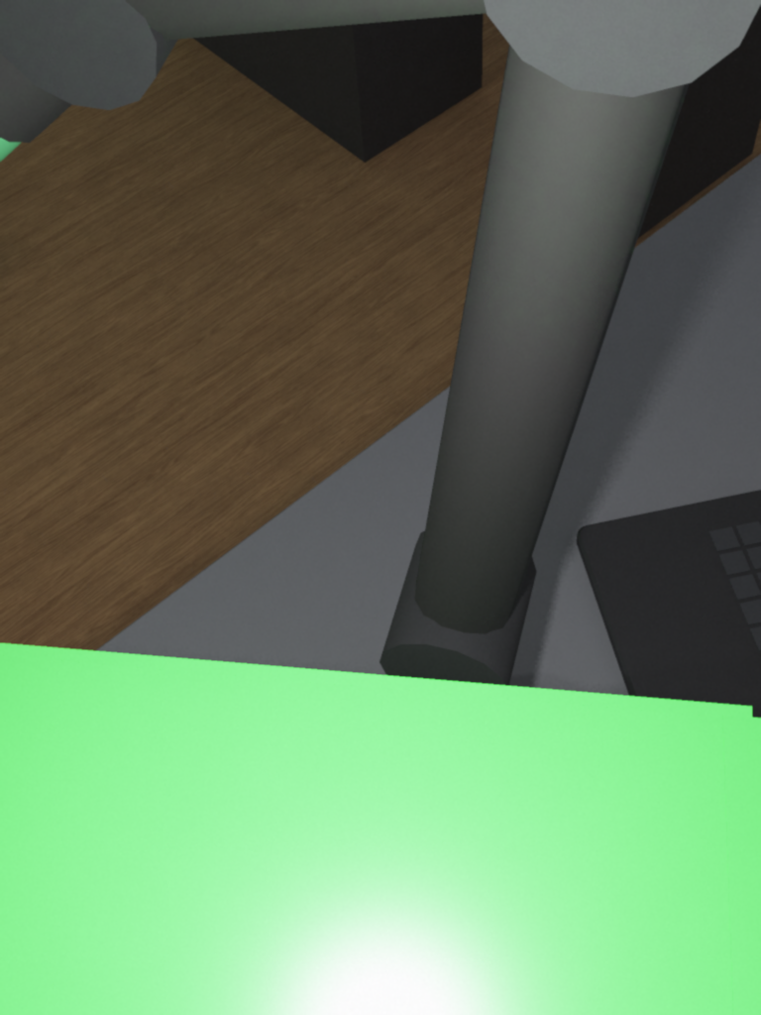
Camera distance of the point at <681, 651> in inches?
Close to 30.4 inches.
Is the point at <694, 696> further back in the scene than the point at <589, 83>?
yes
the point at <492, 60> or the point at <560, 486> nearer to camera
The point at <560, 486> is the nearer one.
